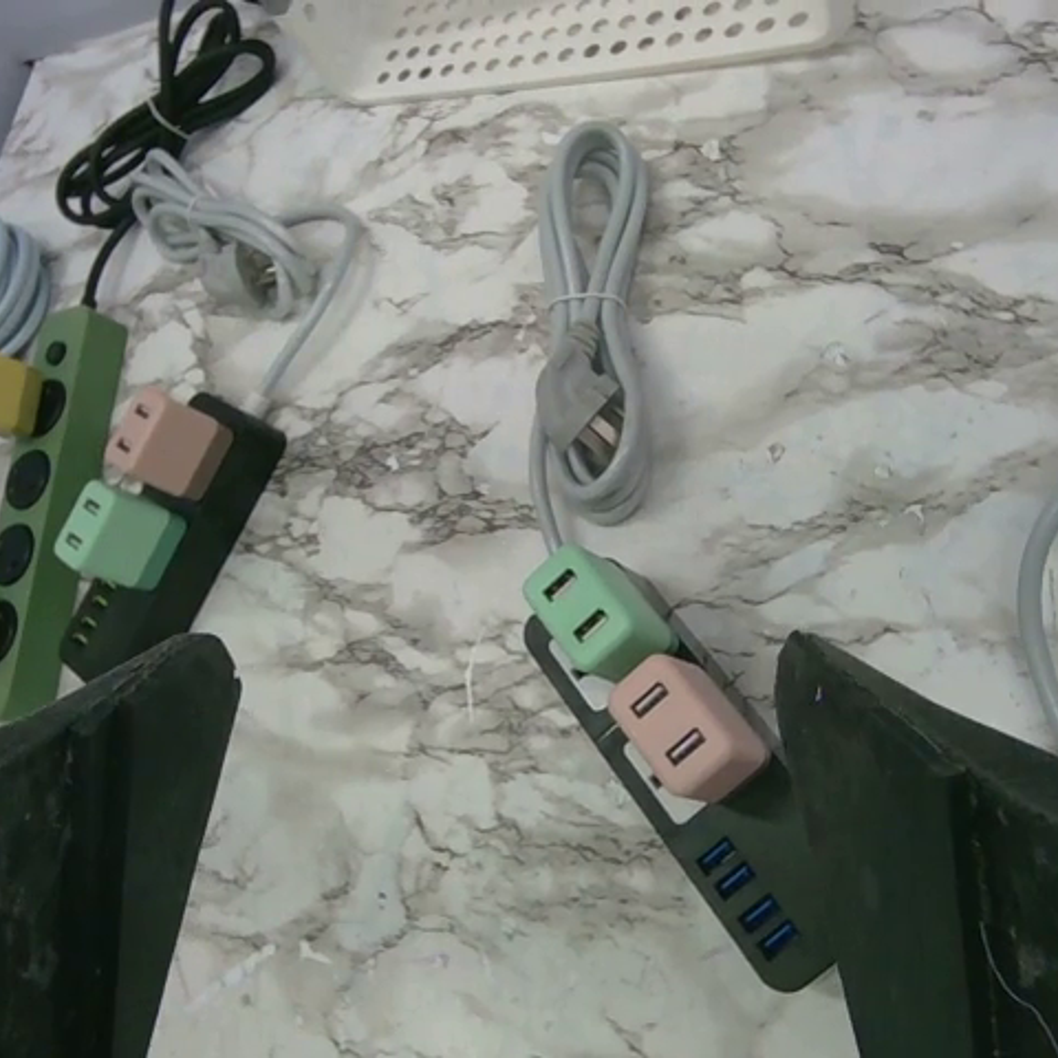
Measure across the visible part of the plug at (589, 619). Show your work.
Actual size ≈ 3.1 cm
Endpoints: (558, 645), (632, 585)
Size in the image = √((632 - 558)² + (645 - 585)²) = 95 px
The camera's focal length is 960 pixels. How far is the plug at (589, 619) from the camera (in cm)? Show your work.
Depth = focal length · actual size / size in the image = 960 · 3.1 / 95 = 31.3 cm
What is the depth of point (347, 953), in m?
0.403
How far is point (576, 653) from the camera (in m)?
0.308
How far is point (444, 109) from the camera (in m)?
0.517
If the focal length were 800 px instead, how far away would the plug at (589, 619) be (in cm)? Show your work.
Depth = focal length · actual size / size in the image = 800 · 3.1 / 95 = 26.1 cm
